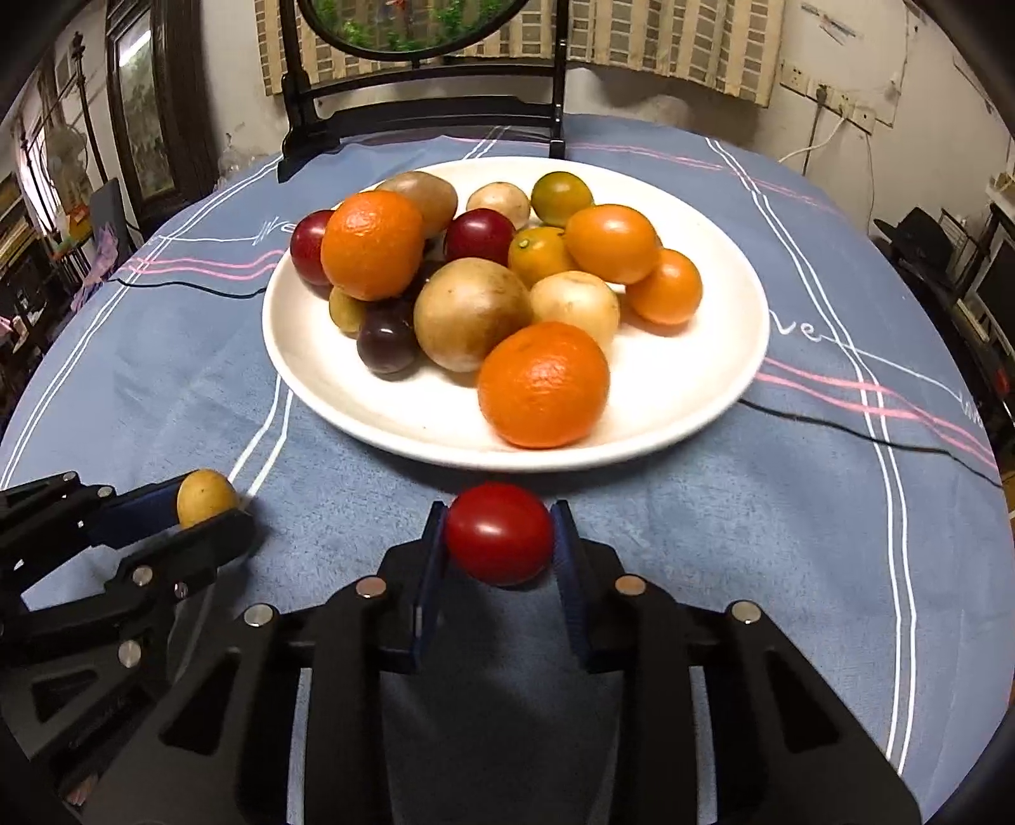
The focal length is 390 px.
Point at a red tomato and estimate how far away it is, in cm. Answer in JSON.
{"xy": [498, 533], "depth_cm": 10.2}
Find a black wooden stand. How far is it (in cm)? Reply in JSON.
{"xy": [419, 120], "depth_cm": 37.5}
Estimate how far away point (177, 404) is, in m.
0.16
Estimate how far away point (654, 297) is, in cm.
15.8
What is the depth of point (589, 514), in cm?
12.8
